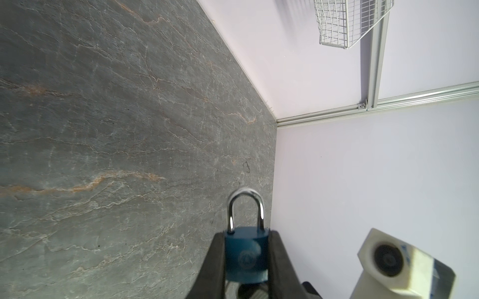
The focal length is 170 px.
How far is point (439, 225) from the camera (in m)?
0.497
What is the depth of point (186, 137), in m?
0.353
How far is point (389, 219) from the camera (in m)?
0.555
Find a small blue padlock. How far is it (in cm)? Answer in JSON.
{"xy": [245, 240], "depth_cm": 8.2}
